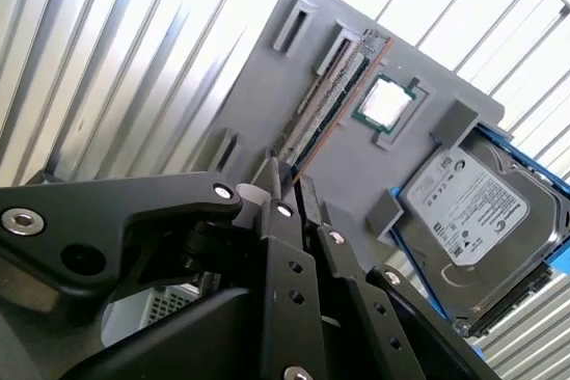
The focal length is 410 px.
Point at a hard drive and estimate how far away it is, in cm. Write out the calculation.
Pixel: (481, 228)
Edges: (430, 286), (530, 170)
Size in the image = √((530 - 430)² + (286 - 170)²) = 153 px
Actual size ≈ 10.0 cm
Depth = focal length · actual size / size in the image = 410 · 10.0 / 153 = 26.8 cm
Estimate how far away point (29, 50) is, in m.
0.308
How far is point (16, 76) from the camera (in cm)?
31.7
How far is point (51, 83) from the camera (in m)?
0.320
